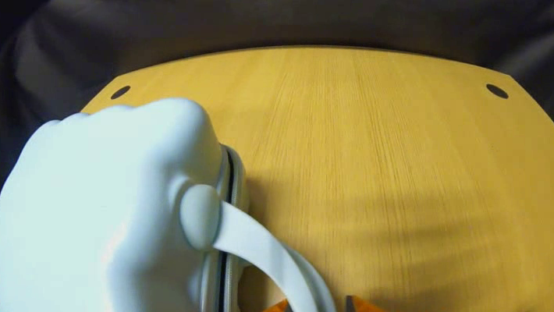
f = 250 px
<question>I'd like the distance from the camera to point (342, 153).</question>
<answer>11.2 inches</answer>
<question>I'd like the distance from the camera to point (317, 122).</question>
<answer>12.9 inches</answer>
<question>I'd like the distance from the camera to point (263, 218).</question>
<answer>9.4 inches</answer>
<question>I'd like the distance from the camera to point (484, 261).</question>
<answer>6.5 inches</answer>
<question>I'd like the distance from the camera to point (472, 39).</question>
<answer>15.0 inches</answer>
<question>I'd like the distance from the camera to point (251, 26).</question>
<answer>19.2 inches</answer>
<question>What is the depth value of point (512, 131)?</question>
<answer>11.2 inches</answer>
<question>How far off is point (342, 153) from point (317, 122)?</question>
<answer>2.7 inches</answer>
